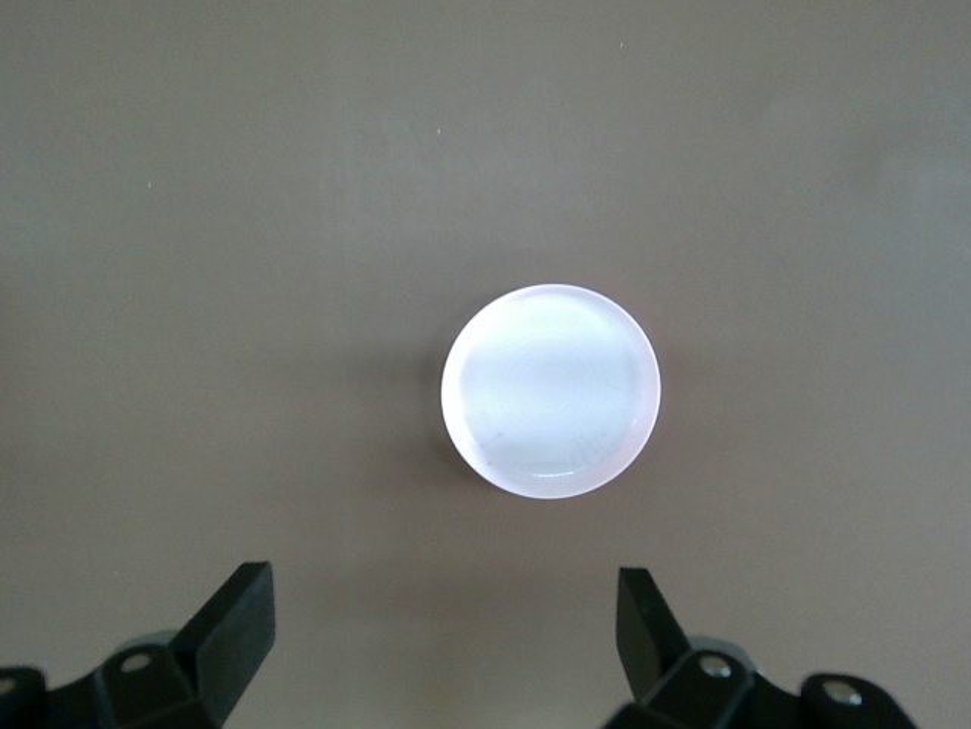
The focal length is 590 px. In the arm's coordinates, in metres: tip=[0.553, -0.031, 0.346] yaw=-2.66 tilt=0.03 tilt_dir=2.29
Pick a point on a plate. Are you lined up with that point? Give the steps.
Plate: pixel (551, 378)
Going straight down, the gripper lands at: (469, 376)
Error right in the image ≈ 0.072 m
Error up in the image ≈ -0.004 m
Image right, in the arm's axes = (cos(yaw), sin(yaw)) = (cos(-2.66), sin(-2.66)) = (-0.886, -0.463)
Image up, in the arm's axes = (-sin(yaw), cos(yaw)) = (0.463, -0.886)
Move = error right × image right + error up × image up = 0.072 × (-0.886, -0.463) + (-0.004) × (0.463, -0.886) = (-0.066, -0.030) m
New position = tip + move = (0.553, -0.031) + (-0.066, -0.030) = (0.487, -0.061) m
Length of the move = √((-0.066)² + (-0.030)²) = 0.072 m
Lined up (within 0.02 m)? 0.072 ≥ 0.02, so no
